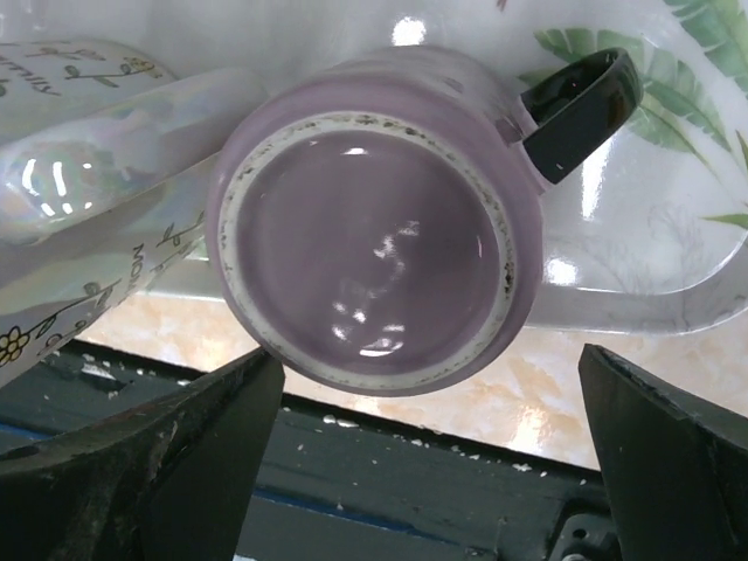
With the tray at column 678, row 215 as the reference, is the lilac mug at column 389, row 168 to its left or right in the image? left
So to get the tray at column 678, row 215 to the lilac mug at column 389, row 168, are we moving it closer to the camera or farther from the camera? closer
